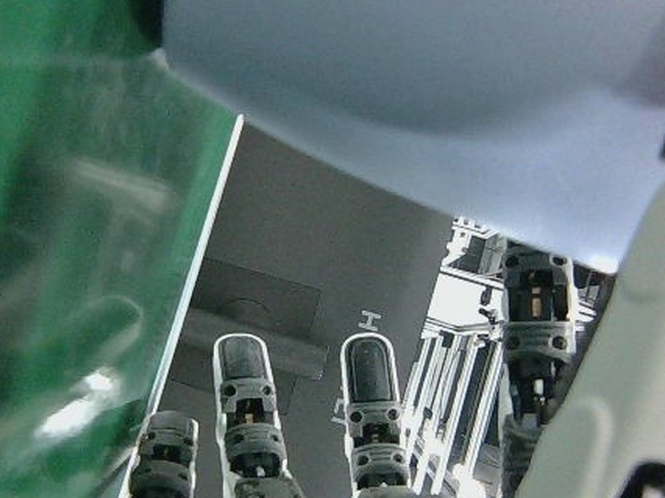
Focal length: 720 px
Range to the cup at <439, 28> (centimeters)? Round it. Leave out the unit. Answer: 10
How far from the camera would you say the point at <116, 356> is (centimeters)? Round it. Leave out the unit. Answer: 16
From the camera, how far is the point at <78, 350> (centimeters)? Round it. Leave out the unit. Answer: 13
